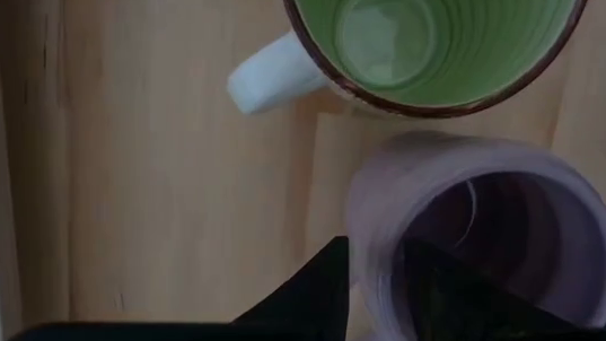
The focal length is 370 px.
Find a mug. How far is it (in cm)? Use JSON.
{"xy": [428, 52], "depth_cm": 19.0}
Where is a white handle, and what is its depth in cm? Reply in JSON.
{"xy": [280, 75], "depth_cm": 11.8}
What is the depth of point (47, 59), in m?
0.191
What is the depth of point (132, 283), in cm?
21.7
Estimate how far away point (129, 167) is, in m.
0.204
